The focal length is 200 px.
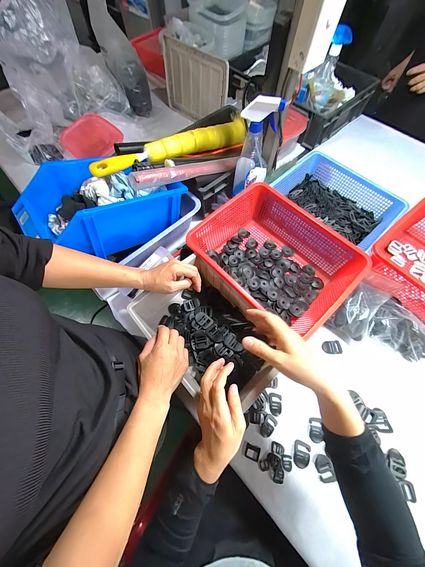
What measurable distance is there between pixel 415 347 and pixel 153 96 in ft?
4.345

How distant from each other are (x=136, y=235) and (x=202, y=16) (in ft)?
3.210

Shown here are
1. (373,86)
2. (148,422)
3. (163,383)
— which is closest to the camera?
(148,422)

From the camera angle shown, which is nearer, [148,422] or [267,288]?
[148,422]

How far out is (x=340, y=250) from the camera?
1.624 ft

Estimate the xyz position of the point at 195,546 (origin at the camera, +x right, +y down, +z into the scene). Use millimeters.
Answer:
(-32, 497, 385)

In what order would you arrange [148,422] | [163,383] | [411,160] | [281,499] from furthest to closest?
[411,160] → [281,499] → [163,383] → [148,422]

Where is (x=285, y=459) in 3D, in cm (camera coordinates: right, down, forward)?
(14.4, 34.5, 40.0)

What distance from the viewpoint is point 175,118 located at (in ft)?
2.896

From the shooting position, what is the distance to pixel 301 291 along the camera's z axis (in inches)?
20.82

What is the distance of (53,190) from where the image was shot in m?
0.486

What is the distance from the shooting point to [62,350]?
0.243 meters

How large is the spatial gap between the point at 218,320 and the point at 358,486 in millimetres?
332

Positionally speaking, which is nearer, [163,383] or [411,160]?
[163,383]

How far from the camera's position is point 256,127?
0.459 m

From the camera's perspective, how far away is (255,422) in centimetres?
42.4

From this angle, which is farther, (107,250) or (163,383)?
(107,250)

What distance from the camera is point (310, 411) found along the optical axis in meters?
0.429

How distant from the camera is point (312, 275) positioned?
1.811 feet

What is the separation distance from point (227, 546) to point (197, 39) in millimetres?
1555

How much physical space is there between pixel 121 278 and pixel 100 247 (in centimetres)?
13.9

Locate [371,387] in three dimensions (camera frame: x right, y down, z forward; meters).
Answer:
(0.352, 0.230, 0.452)

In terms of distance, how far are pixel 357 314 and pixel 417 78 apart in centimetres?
95.0
